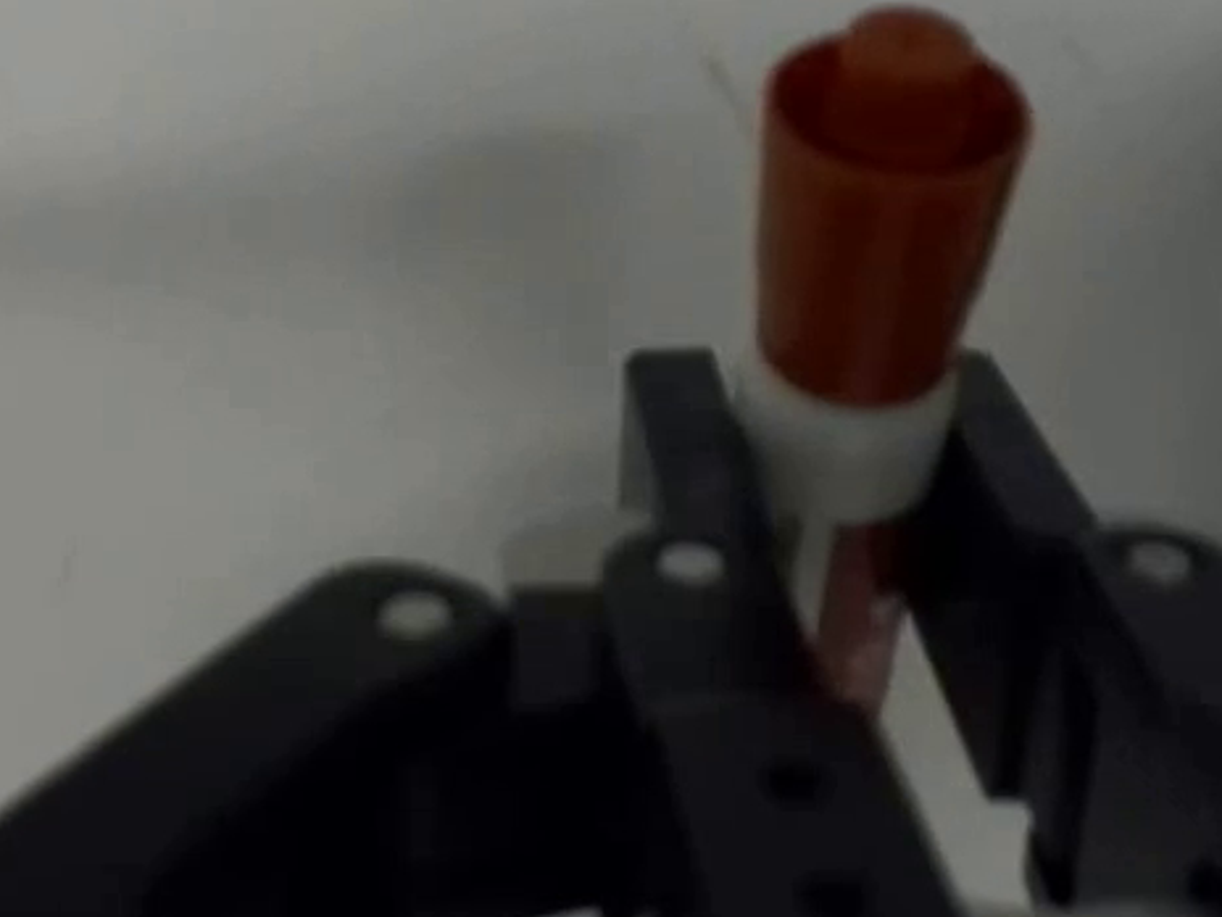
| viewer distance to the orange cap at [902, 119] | 13.0 centimeters |
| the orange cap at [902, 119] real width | 1.6 centimeters |
